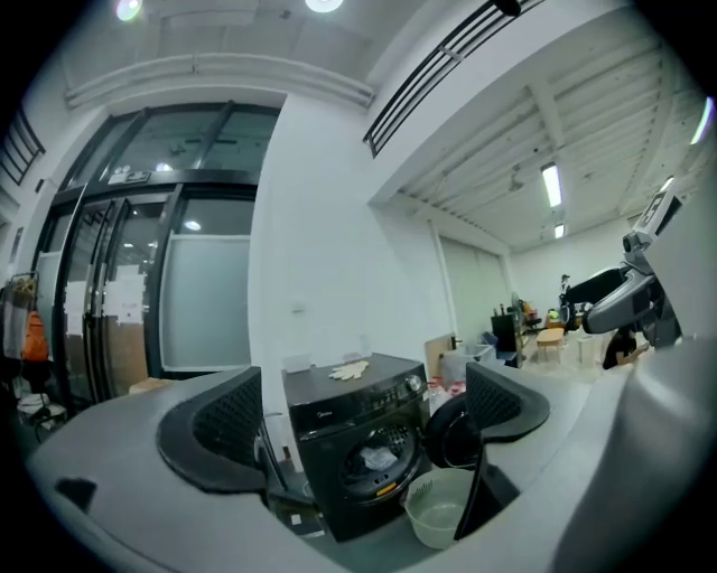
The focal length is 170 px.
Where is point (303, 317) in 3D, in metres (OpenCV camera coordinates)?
(-0.491, 0.253, 1.282)

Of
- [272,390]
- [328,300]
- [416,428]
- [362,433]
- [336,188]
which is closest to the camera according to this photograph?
[362,433]

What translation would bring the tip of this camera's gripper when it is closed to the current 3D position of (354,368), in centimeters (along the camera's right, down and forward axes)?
(-5.8, 34.9, 65.5)

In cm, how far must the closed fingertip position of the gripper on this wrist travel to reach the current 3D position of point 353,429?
58.2

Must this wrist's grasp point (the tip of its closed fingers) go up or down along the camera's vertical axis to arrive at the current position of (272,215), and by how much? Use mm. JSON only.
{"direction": "up", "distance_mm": 667}

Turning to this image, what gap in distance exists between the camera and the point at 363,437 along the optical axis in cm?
49.0

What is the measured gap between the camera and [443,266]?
235.6 cm

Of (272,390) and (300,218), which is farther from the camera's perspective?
(300,218)

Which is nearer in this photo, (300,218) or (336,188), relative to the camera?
(300,218)

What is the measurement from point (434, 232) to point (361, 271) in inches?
60.51

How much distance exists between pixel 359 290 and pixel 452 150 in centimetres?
180.6

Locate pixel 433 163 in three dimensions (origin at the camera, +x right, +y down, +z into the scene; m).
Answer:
(0.779, -1.401, 1.624)

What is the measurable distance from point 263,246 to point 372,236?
1096 mm

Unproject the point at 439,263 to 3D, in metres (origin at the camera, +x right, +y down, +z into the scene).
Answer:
(1.104, -0.325, 2.376)

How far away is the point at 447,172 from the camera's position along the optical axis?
175.1cm

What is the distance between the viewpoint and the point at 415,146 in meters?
1.175

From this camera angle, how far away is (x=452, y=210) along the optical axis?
8.634 feet

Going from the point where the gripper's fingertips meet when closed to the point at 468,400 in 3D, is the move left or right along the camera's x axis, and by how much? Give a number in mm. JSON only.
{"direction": "right", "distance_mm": 66}

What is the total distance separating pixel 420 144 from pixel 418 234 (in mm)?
1257

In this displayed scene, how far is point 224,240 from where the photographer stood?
4.361ft

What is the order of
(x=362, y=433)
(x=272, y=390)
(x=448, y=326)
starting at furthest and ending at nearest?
(x=448, y=326) → (x=272, y=390) → (x=362, y=433)

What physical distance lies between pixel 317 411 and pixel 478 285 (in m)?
3.868

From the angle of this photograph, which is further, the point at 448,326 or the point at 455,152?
the point at 448,326

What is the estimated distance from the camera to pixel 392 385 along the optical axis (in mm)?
600

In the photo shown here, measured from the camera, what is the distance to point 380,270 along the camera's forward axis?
5.800 ft

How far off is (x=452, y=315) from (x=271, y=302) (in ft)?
7.259

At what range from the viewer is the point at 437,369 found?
1861 millimetres
